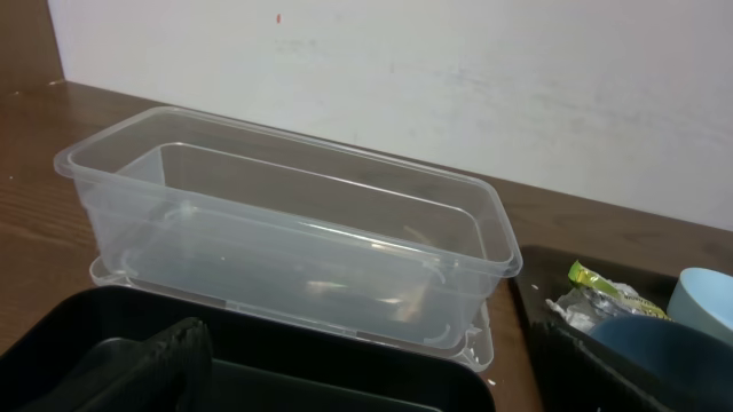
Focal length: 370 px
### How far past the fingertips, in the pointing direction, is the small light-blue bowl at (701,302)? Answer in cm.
~21 cm

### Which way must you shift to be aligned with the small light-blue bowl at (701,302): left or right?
Right

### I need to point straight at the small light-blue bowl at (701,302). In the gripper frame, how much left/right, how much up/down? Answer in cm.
Right by 32 cm and down by 17 cm

